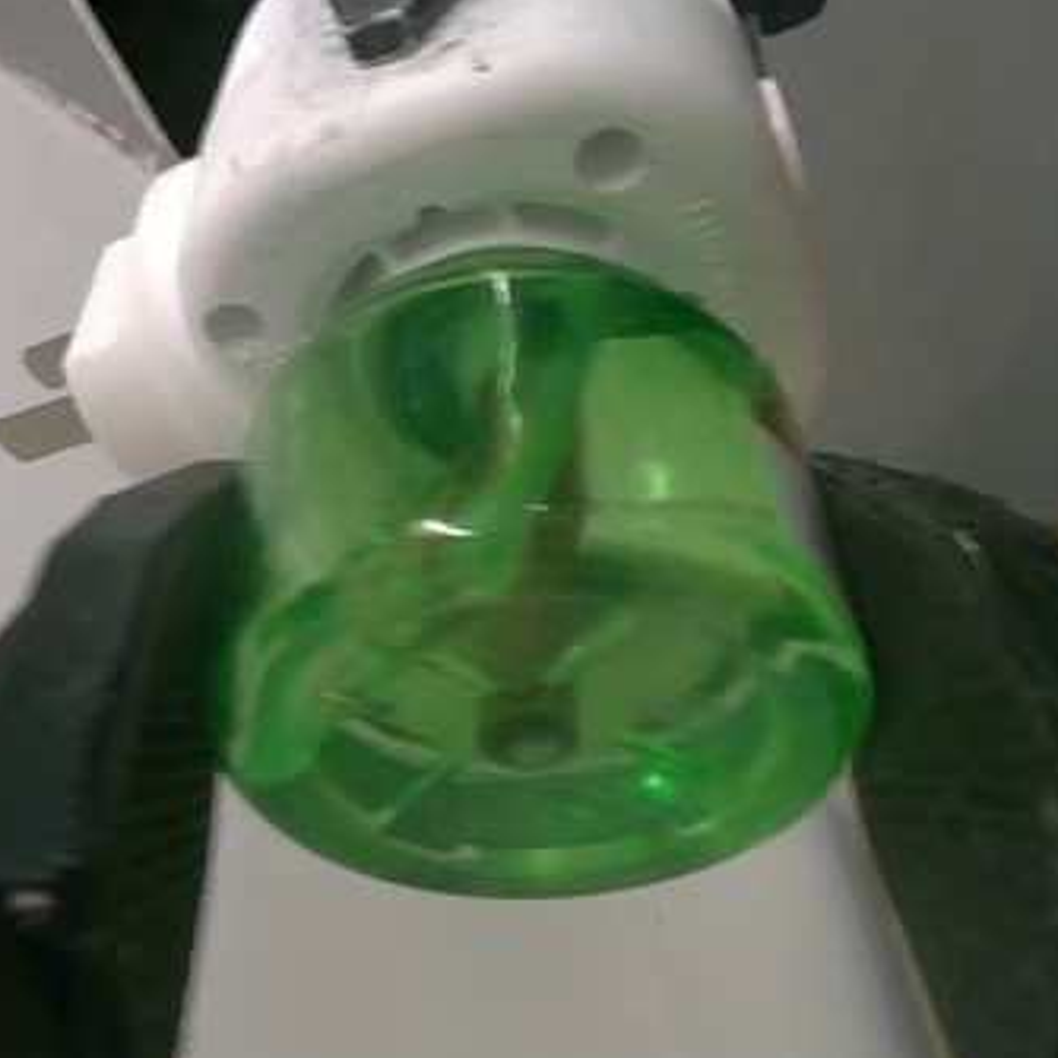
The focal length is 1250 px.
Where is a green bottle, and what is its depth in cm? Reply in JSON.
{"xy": [552, 654], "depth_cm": 8.2}
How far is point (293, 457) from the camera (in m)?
0.086
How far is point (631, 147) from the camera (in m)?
0.099
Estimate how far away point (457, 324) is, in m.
0.087
